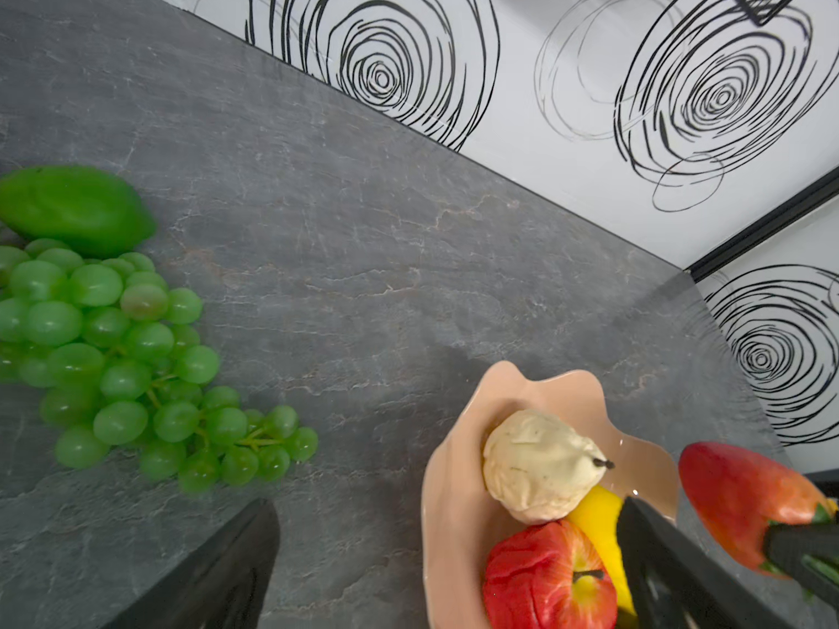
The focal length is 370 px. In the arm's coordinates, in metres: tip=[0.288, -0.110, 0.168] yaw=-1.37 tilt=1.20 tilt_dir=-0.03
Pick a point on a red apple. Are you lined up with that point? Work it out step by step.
Red apple: pixel (547, 586)
Going straight down, the gripper lands at: (297, 574)
Gap right in the image ≈ 0.117 m
Gap up in the image ≈ -0.006 m
Image right, in the arm's axes = (cos(yaw), sin(yaw)) = (cos(-1.37), sin(-1.37)) = (0.199, -0.980)
Image up, in the arm's axes = (-sin(yaw), cos(yaw)) = (0.980, 0.199)
Move = gap right * image right + gap up * image up = 0.117 * (0.199, -0.980) + (-0.006) * (0.980, 0.199) = (0.017, -0.116) m
New position = tip + move = (0.288, -0.110) + (0.017, -0.116) = (0.305, -0.226) m
Length of the move = sqrt(0.017^2 + (-0.116)^2) = 0.117 m
Lined up (within 0.02 m)? 0.117 >= 0.02, so no
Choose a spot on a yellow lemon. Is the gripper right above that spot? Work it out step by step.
Yellow lemon: pixel (594, 515)
Going straight down, the gripper lands at: (297, 574)
Gap right in the image ≈ 0.174 m
Gap up in the image ≈ 0.032 m
Image right, in the arm's axes = (cos(yaw), sin(yaw)) = (cos(-1.37), sin(-1.37)) = (0.199, -0.980)
Image up, in the arm's axes = (-sin(yaw), cos(yaw)) = (0.980, 0.199)
Move = gap right * image right + gap up * image up = 0.174 * (0.199, -0.980) + 0.032 * (0.980, 0.199) = (0.066, -0.164) m
New position = tip + move = (0.288, -0.110) + (0.066, -0.164) = (0.354, -0.274) m
Length of the move = sqrt(0.066^2 + (-0.164)^2) = 0.177 m
Lined up (within 0.02 m)? 0.177 >= 0.02, so no
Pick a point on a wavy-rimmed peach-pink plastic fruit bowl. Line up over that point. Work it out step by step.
Wavy-rimmed peach-pink plastic fruit bowl: pixel (466, 520)
Going straight down, the gripper lands at: (297, 574)
Gap right in the image ≈ 0.098 m
Gap up in the image ≈ 0.030 m
Image right, in the arm's axes = (cos(yaw), sin(yaw)) = (cos(-1.37), sin(-1.37)) = (0.199, -0.980)
Image up, in the arm's axes = (-sin(yaw), cos(yaw)) = (0.980, 0.199)
Move = gap right * image right + gap up * image up = 0.098 * (0.199, -0.980) + 0.030 * (0.980, 0.199) = (0.049, -0.090) m
New position = tip + move = (0.288, -0.110) + (0.049, -0.090) = (0.337, -0.200) m
Length of the move = sqrt(0.049^2 + (-0.090)^2) = 0.102 m
Already lined up (within 0.02 m)? 0.102 >= 0.02, so no
